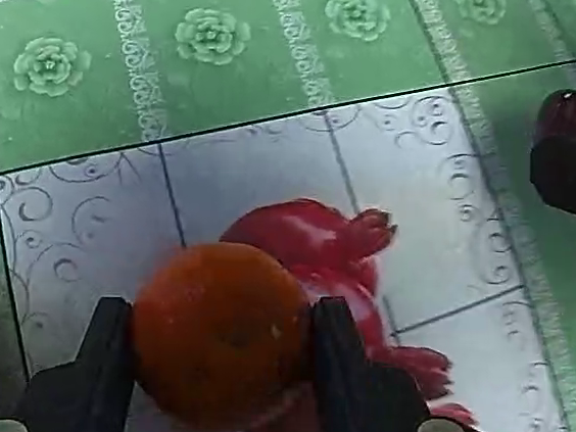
Can you estimate how wide the orange located at [220, 324] actually is? Answer in centimetres. Round it. Answer in JSON.
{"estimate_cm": 3}
